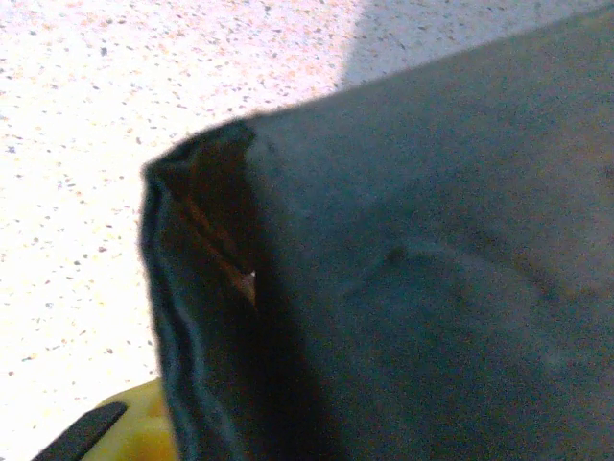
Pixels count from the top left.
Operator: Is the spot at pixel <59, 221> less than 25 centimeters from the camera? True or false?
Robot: True
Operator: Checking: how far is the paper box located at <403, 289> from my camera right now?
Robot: About 14.7 centimeters
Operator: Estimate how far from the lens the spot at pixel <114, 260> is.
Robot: About 17.4 centimeters
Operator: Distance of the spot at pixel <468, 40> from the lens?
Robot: About 23.0 centimeters
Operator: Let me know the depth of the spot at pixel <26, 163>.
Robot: About 18.1 centimeters
